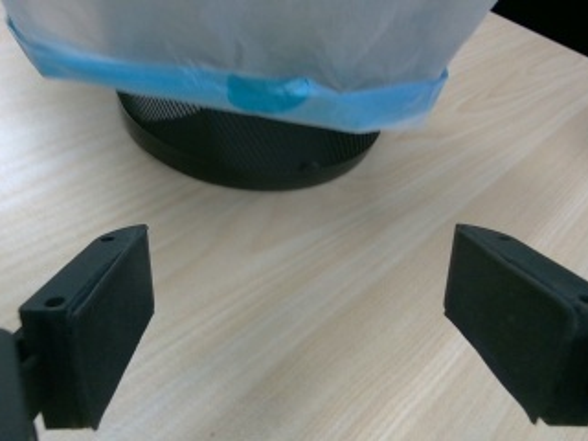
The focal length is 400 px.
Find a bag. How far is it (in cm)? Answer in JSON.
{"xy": [326, 63], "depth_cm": 15.3}
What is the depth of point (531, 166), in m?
0.309
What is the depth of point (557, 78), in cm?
43.0
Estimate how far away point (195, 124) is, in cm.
24.2
